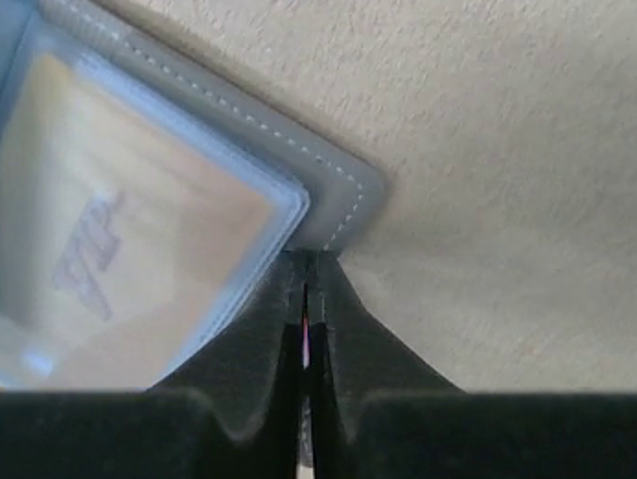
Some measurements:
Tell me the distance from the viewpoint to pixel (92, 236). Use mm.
155
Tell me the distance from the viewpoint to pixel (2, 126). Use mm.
143
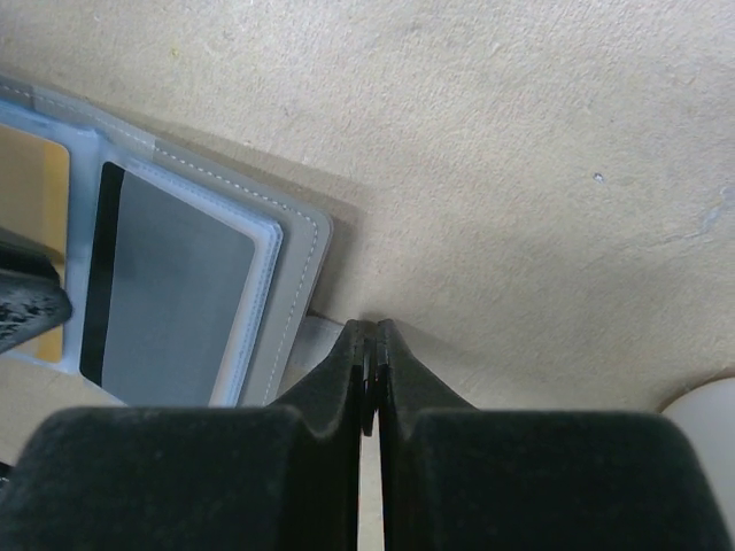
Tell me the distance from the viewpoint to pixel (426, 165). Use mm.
130
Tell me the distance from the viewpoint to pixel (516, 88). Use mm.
118
